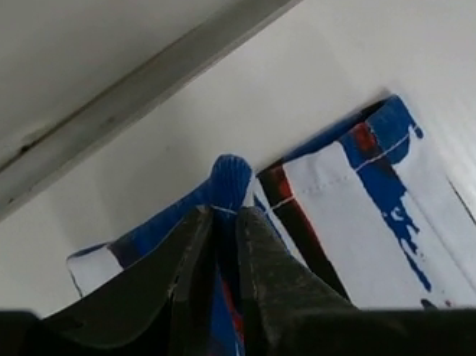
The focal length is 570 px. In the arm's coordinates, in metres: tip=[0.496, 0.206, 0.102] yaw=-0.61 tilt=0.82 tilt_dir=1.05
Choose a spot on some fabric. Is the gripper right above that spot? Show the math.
Fabric: pixel (361, 202)
Going straight down, the gripper lands at: (222, 215)
Gap right in the image ≈ 0.044 m
Gap up in the image ≈ -0.008 m, ignoring height (the point only appears above the landing spot because of the viewpoint)
Image right, in the arm's axes = (cos(yaw), sin(yaw)) = (cos(-0.61), sin(-0.61)) = (0.820, -0.573)
Image up, in the arm's axes = (-sin(yaw), cos(yaw)) = (0.573, 0.820)
Move = gap right × image right + gap up × image up = 0.044 × (0.820, -0.573) + (-0.008) × (0.573, 0.820) = (0.031, -0.032) m
Goal = tip + move = (0.496, 0.206) + (0.031, -0.032) = (0.527, 0.174) m
Length of the move = √(0.031² + (-0.032)²) = 0.045 m
Lined up (within 0.02 m)? 0.045 ≥ 0.02, so no
